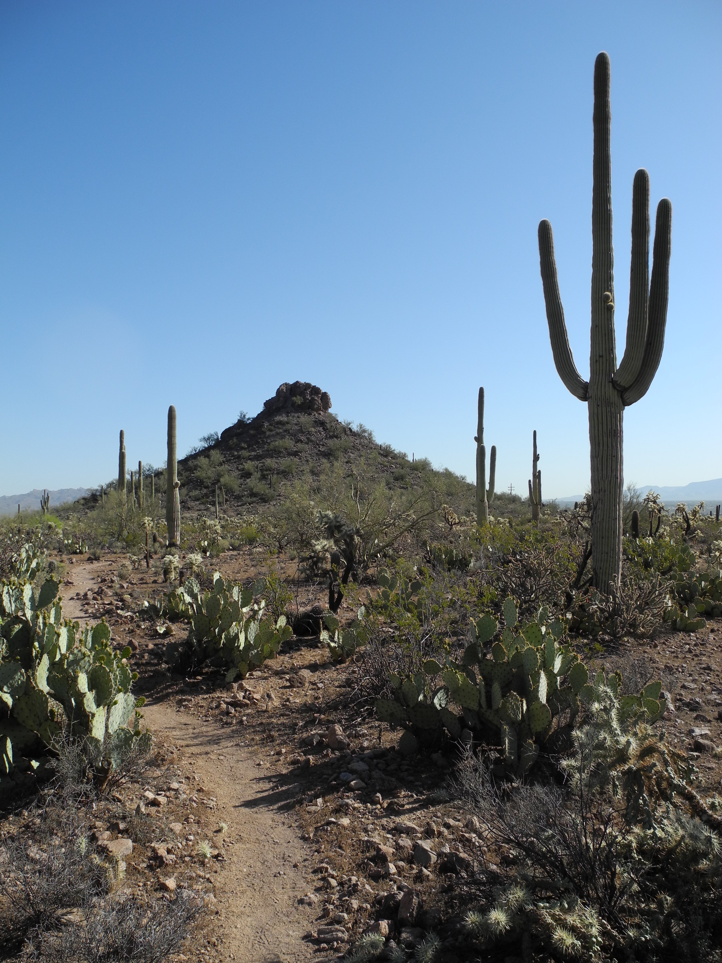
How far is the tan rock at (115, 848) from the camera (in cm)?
366.0
